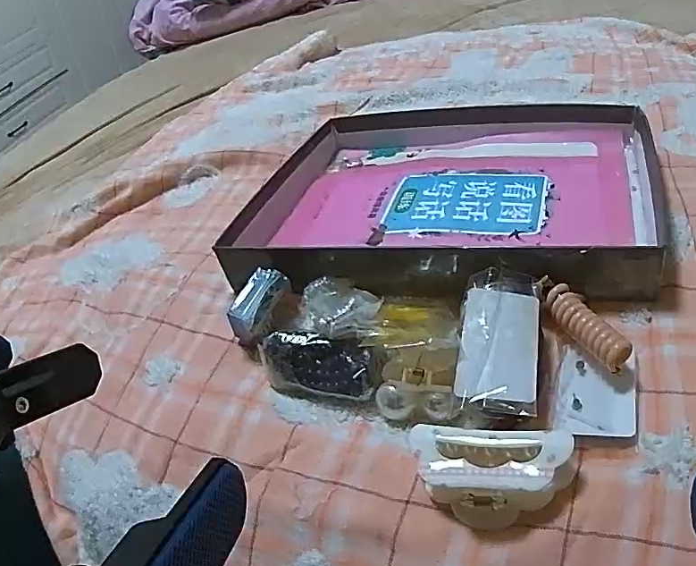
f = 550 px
What is the depth value of point (21, 118)?
~84.0 in.
Which lies at the greater depth: point (90, 0) or point (415, 83)?
Point (90, 0).
Does the camera see point (308, 290) from a shorter distance than point (533, 306)? True or false?
False.
